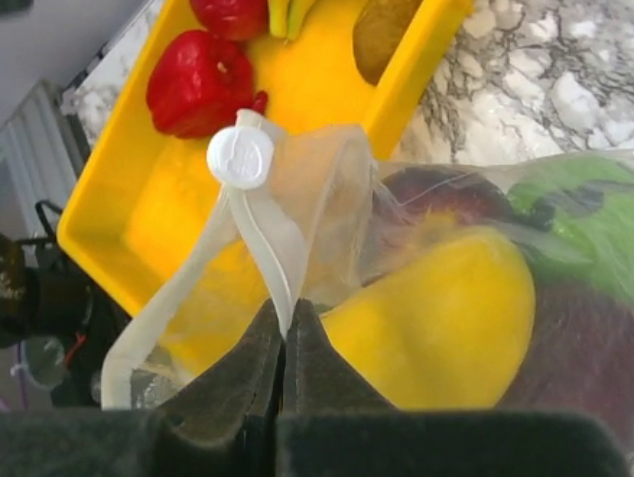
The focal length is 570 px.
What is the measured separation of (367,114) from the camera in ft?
1.160

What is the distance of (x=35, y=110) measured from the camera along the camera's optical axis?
2.166ft

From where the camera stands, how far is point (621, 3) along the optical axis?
34.6 centimetres

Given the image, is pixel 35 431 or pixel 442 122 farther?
pixel 442 122

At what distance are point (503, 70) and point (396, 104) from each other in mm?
77

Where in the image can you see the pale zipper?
[269,233]

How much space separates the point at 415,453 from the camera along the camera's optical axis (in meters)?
0.032

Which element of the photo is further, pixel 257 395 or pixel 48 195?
pixel 48 195

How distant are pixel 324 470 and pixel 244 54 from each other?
50.2 cm

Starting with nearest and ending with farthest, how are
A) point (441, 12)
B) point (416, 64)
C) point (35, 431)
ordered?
point (35, 431) → point (441, 12) → point (416, 64)

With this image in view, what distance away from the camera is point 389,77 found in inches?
13.77

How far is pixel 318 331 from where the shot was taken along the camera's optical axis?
0.115m

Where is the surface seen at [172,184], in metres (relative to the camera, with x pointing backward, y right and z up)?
(-0.522, -0.133, 0.050)

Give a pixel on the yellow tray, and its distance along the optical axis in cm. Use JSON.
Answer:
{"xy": [441, 22], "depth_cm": 36.7}

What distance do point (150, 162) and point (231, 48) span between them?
135mm

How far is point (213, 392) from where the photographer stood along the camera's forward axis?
0.084 metres

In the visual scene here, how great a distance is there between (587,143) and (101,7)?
1.753 ft

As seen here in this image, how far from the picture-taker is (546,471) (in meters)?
0.031

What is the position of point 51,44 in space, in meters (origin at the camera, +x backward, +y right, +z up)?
(-0.635, -0.302, 0.220)
